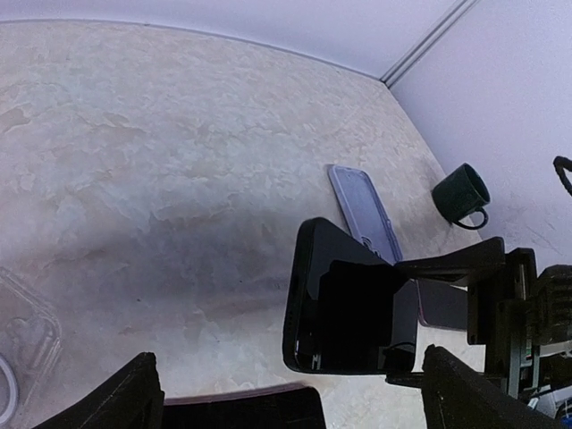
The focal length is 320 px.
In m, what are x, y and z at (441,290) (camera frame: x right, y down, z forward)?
(0.224, 0.110, 0.413)

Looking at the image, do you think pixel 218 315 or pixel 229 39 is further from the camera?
pixel 229 39

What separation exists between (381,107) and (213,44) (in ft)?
1.270

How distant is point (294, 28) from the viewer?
0.547 metres

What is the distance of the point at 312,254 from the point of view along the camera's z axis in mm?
132

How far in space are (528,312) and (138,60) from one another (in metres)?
0.465

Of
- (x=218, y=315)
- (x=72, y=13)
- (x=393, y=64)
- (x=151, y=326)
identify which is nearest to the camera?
(x=151, y=326)

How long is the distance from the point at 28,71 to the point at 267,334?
1.226ft

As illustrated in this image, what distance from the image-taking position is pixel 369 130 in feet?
1.817

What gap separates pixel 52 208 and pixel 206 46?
0.339m

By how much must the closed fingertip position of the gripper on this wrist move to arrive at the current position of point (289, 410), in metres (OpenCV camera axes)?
(0.000, 0.105, 0.124)

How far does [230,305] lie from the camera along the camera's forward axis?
252 mm

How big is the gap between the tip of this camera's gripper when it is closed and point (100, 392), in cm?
5.9

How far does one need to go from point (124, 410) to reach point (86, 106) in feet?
0.992

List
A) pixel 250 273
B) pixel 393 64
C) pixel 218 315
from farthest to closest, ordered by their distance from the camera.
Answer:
pixel 393 64 → pixel 250 273 → pixel 218 315

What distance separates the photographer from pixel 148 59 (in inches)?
13.62

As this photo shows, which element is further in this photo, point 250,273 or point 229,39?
point 229,39

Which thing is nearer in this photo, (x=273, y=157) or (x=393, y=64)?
(x=273, y=157)

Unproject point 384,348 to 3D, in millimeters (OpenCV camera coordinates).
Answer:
(59, 80, 172)

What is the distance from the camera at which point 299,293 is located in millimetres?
125

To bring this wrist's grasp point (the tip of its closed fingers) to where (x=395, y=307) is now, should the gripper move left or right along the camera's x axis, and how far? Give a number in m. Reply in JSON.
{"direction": "right", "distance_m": 0.069}

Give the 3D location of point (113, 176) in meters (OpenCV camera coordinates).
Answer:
(-0.153, -0.034, 0.249)

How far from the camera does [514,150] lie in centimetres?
58.5

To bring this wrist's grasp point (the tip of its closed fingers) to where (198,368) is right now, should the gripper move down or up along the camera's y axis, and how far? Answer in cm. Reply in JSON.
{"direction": "down", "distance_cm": 6.4}

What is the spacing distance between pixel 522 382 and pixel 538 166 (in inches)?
24.08

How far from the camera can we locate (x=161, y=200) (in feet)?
0.871

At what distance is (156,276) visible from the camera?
0.230 metres
